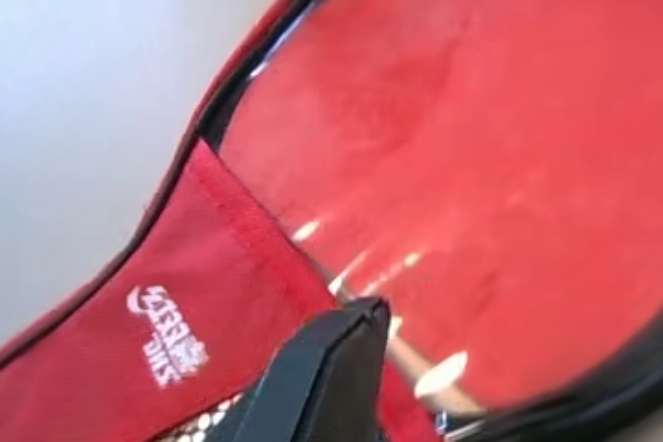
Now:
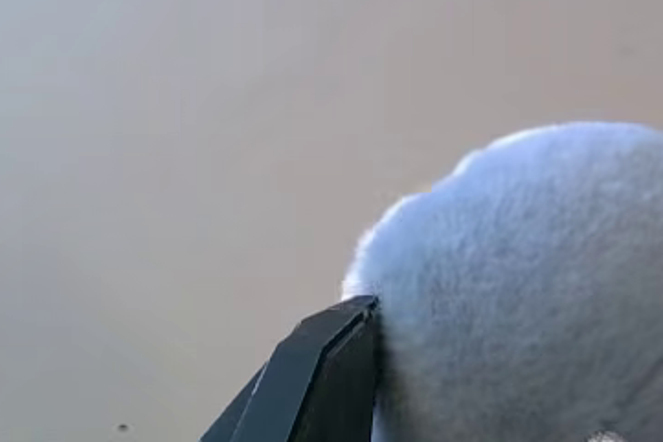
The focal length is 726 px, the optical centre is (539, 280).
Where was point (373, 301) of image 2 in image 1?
on the gripper
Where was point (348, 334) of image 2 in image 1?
on the gripper
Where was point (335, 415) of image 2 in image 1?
on the gripper
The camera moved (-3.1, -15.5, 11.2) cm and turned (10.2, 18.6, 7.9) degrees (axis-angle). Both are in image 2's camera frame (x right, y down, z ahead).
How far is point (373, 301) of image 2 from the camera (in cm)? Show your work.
Match in image 1: it moves with the camera, so can't triangulate
Estimated depth ≈ 11.6 cm
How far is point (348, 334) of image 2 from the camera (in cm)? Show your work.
Match in image 1: it moves with the camera, so can't triangulate
Estimated depth ≈ 10.2 cm
